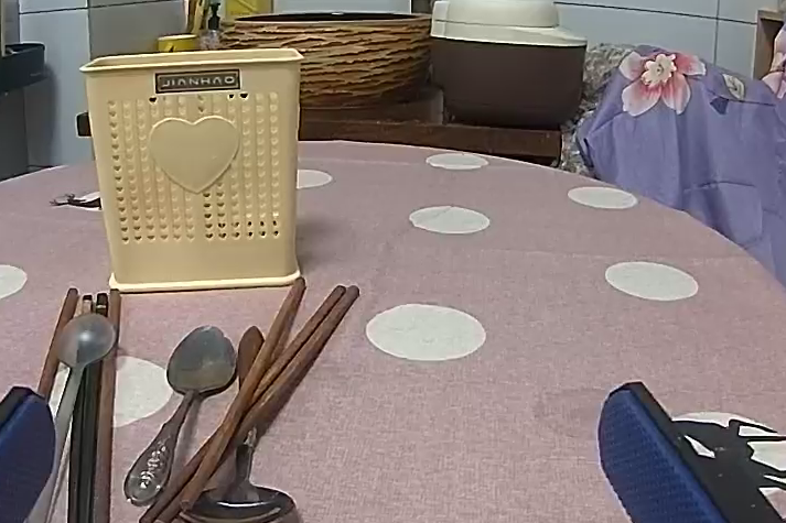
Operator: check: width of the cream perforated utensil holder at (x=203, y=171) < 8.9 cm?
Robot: Nope.
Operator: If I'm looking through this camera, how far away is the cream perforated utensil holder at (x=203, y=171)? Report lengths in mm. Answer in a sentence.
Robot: In camera coordinates, the cream perforated utensil holder at (x=203, y=171) has a depth of 433 mm.
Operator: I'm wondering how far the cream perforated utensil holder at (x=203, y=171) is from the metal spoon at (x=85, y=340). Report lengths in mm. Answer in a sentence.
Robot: In the real scene, the metal spoon at (x=85, y=340) and the cream perforated utensil holder at (x=203, y=171) are separated by 137 mm, point to point.
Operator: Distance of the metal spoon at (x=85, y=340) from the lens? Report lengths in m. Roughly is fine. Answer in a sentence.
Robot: The metal spoon at (x=85, y=340) is at a depth of 0.35 m.
